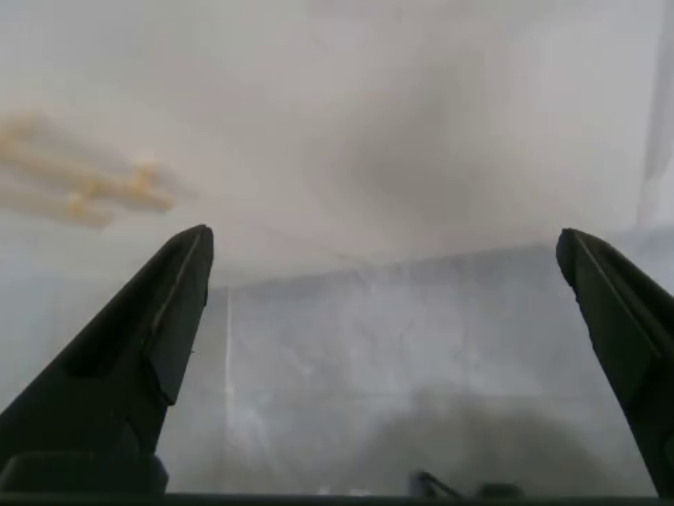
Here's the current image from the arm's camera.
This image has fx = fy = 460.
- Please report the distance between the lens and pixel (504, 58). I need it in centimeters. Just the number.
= 20.7
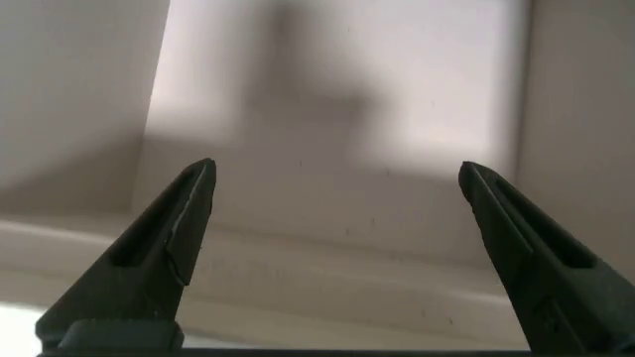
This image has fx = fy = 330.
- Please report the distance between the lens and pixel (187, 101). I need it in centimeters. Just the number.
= 28.8
